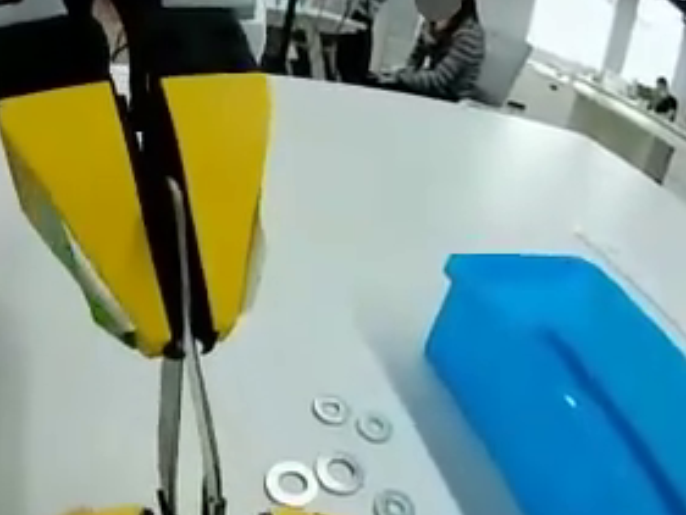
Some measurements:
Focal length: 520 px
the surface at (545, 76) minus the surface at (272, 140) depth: 259.4 centimetres
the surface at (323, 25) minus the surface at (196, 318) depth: 200.1 centimetres
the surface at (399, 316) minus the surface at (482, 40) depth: -177.2 centimetres
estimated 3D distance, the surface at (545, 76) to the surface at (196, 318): 350.4 centimetres
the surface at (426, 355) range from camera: 25.6 centimetres
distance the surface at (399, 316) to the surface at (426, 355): 3.2 centimetres
